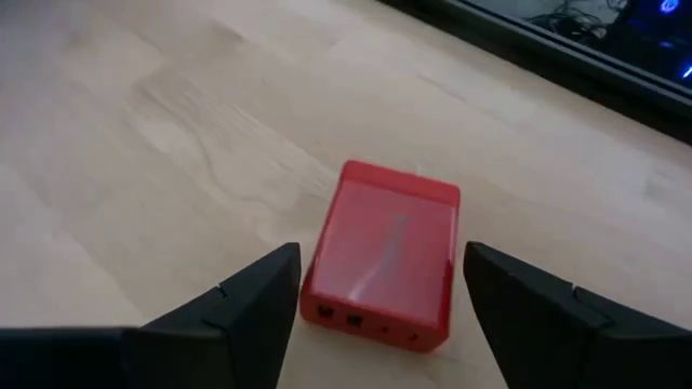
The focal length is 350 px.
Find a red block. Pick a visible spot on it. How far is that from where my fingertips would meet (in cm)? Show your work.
Where the fingertips would meet: pixel (381, 255), depth ≈ 10.9 cm
Red block: pixel (381, 254), depth ≈ 10.9 cm
Ahead = object depth - fingertip depth = 10.9 - 10.9 = 0.0 cm
Right of the fingertips ≈ 0.0 cm
Down from the fingertips ≈ 0.0 cm
Distance = sqrt(ahead^2 + right^2 + down^2) = sqrt(0.0^2 + 0.0^2 + 0.0^2) = 0.0 cm
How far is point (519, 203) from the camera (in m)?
0.161
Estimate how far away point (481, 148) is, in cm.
18.2
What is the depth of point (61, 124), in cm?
16.5
